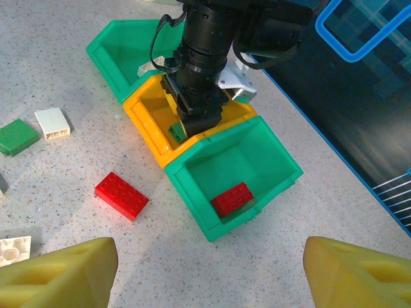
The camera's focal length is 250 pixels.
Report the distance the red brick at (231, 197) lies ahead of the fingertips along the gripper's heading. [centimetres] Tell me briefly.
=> 25.3 cm in the pointing direction.
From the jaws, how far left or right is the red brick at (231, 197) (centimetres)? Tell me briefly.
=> Should be 3.6 cm right.
